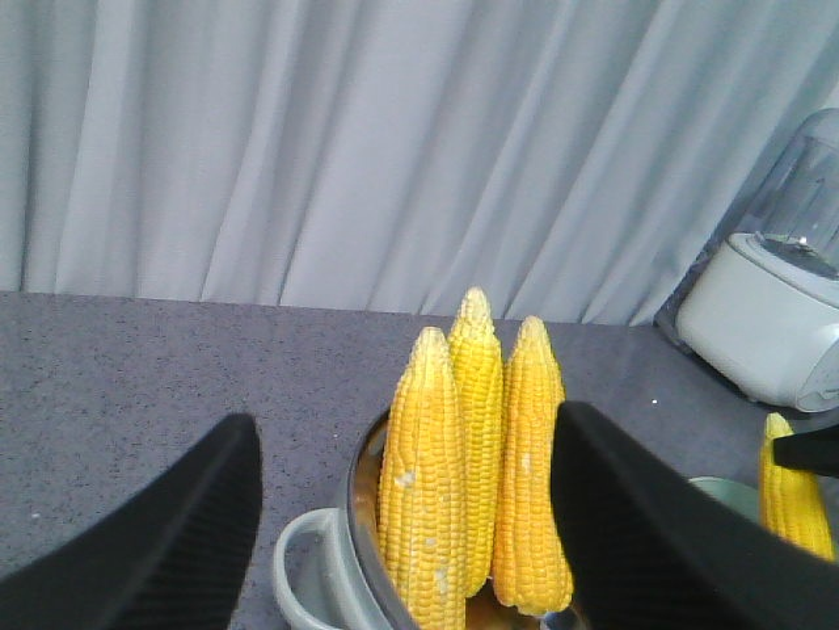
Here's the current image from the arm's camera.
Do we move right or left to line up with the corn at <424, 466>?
From what I can see, right.
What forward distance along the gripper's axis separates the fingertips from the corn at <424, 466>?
Close to 18.6cm.
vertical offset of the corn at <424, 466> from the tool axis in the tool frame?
It's 14.3cm down in the gripper's frame.
